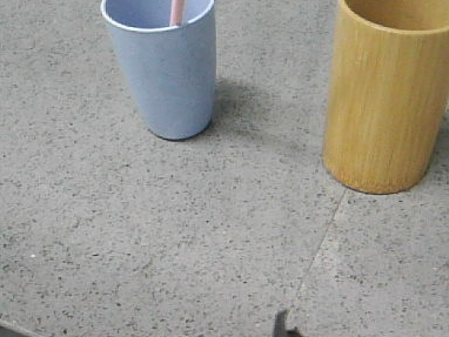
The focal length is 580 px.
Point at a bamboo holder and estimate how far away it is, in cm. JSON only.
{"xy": [404, 18], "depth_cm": 39.3}
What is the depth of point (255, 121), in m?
0.483
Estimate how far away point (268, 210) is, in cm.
41.7
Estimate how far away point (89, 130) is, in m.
0.481
